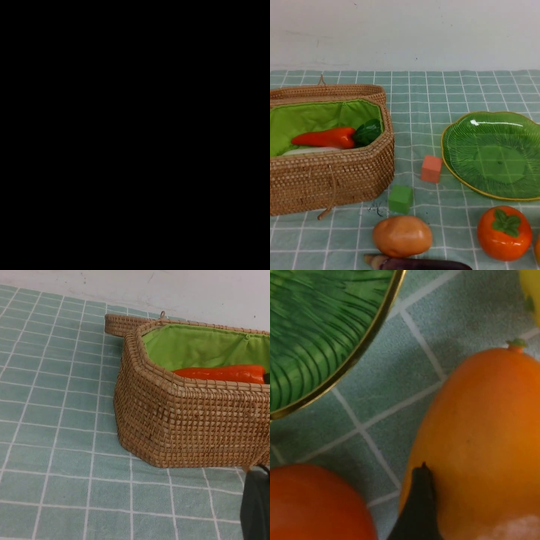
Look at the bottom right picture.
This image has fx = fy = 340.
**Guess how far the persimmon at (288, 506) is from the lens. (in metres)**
Maybe 0.135 metres.

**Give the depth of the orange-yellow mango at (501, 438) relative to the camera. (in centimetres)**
It's roughly 10.8 centimetres from the lens.

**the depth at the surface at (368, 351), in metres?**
That's 0.161 metres.

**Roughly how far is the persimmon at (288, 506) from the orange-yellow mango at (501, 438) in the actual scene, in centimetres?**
I'd say 8.7 centimetres.

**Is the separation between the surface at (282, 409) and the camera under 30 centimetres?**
Yes.

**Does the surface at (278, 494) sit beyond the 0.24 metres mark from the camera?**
No.

